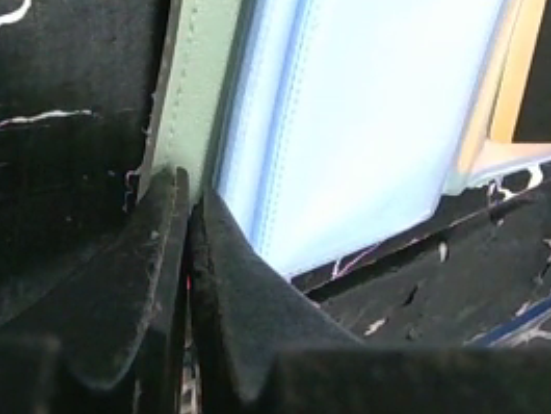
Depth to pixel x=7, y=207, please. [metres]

0.131 m.

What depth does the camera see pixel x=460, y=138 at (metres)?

0.193 m.

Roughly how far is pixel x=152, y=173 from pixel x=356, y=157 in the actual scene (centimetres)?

4.3 cm.

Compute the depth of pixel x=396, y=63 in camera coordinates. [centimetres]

15.5 cm.

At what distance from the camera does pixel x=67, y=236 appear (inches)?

5.7 in.

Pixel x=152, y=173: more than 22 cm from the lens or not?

Nope.

